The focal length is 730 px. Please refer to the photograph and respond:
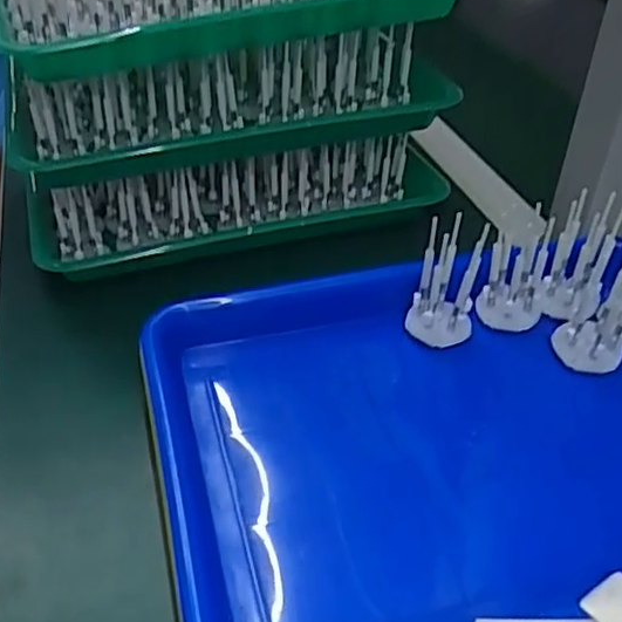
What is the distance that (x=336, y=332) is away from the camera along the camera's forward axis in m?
0.460

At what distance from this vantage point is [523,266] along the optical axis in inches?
18.05

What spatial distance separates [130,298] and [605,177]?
1.113ft

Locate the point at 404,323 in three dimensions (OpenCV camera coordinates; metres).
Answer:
(0.057, 0.008, 0.456)

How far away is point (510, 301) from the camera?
45.5 cm

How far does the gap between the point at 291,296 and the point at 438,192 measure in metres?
0.206

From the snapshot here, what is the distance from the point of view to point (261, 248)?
57.1 cm

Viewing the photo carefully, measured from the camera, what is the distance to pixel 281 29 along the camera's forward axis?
477 millimetres

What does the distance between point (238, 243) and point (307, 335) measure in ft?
0.429

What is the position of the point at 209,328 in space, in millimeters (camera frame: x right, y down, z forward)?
(-62, 11, 436)

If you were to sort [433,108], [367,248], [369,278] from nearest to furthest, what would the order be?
[369,278]
[433,108]
[367,248]

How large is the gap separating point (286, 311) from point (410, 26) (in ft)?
0.810

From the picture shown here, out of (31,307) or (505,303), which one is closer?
(505,303)

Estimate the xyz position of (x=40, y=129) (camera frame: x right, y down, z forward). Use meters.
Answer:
(-0.189, -0.127, 0.502)

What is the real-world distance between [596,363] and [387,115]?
0.224 metres

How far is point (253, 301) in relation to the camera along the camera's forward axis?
1.448ft

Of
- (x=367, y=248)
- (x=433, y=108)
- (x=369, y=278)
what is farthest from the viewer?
(x=367, y=248)

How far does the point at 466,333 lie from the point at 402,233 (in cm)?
16.6

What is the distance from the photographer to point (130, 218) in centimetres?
55.7

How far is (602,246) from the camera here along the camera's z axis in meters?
0.464

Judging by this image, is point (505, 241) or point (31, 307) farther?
point (31, 307)

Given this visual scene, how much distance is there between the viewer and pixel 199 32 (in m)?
0.444

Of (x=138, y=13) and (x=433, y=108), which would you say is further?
(x=433, y=108)
